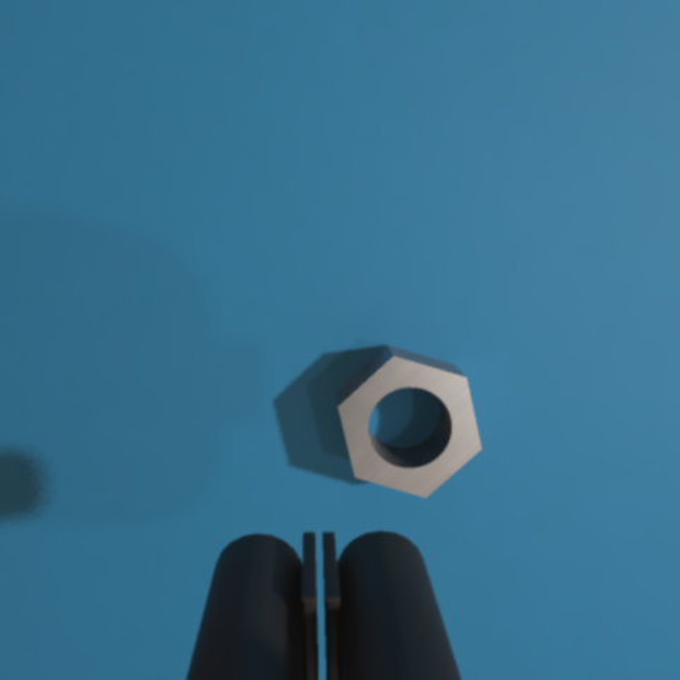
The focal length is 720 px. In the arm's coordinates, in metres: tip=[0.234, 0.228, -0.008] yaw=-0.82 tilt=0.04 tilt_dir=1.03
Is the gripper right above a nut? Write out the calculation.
Nut: at (422, 456)
Where the gripper would land: (319, 431)
Error right in the picture ≈ 0.026 m
Error up in the picture ≈ -0.004 m
Picture right, in the arm's axes = (cos(yaw), sin(yaw)) = (cos(-0.82), sin(-0.82)) = (0.682, -0.731)
Picture up, in the arm's axes = (-sin(yaw), cos(yaw)) = (0.731, 0.682)
Move = error right · picture right + error up · picture up = 0.026 · (0.682, -0.731) + (-0.004) · (0.731, 0.682) = (0.015, -0.022) m
Target = tip + move = (0.234, 0.228) + (0.015, -0.022) = (0.249, 0.206) m
Distance to move = √(0.015² + (-0.022)²) = 0.027 m
Lined up (within 0.02 m)? 0.027 ≥ 0.02, so no
